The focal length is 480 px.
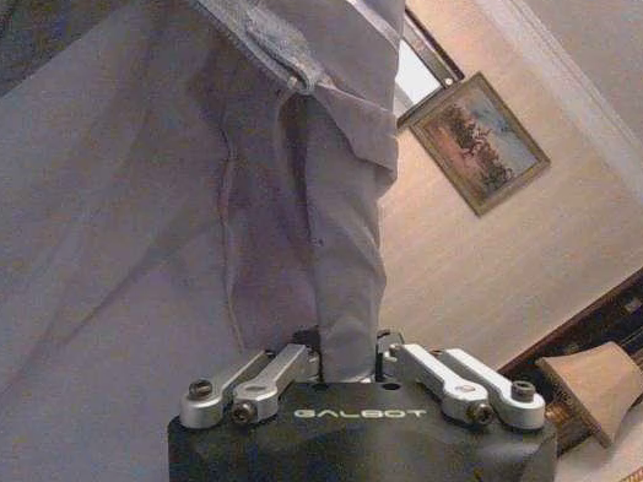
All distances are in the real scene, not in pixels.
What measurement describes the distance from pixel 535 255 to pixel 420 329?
979 mm

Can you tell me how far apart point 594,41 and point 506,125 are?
0.730 m

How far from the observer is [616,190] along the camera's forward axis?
3322 millimetres

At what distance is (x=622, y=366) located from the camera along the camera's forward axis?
2.056 metres

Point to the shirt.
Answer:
(344,301)

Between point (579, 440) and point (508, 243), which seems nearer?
point (579, 440)

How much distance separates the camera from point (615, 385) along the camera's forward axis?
2.035 metres

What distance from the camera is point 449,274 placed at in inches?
138.27

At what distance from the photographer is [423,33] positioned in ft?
10.918

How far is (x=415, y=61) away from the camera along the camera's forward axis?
132.61 inches

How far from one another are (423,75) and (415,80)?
0.068m

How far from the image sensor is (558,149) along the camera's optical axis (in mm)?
3348

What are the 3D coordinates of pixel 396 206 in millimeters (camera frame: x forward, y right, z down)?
(3521, 552, -253)

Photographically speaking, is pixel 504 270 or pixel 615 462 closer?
pixel 615 462

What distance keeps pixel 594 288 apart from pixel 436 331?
1150 millimetres

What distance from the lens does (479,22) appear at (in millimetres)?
3352

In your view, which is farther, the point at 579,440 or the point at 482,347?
the point at 482,347

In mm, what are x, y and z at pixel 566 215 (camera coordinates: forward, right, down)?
(3378, 1730, -183)
